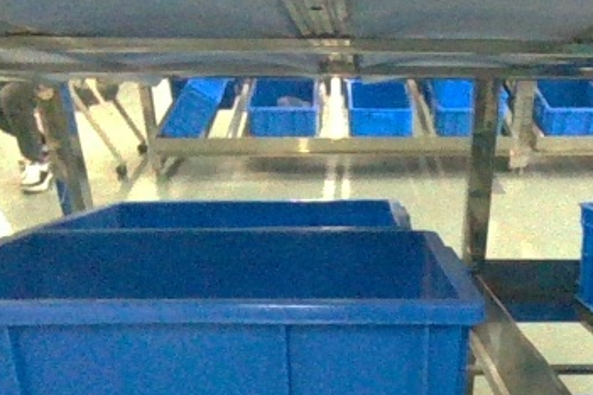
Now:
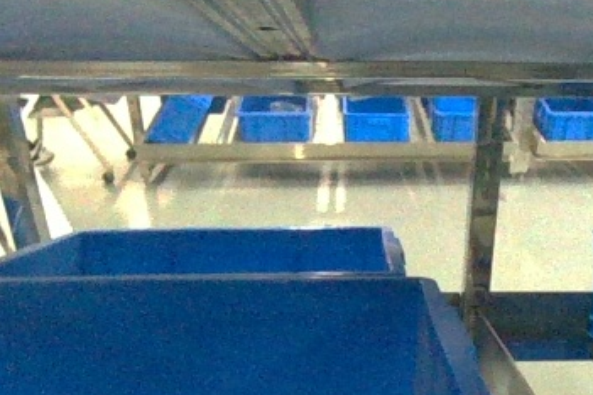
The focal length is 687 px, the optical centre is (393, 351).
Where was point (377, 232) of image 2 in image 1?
[385, 203]
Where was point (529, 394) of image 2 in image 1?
[519, 336]
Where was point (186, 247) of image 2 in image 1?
[215, 214]
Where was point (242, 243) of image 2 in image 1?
[265, 211]
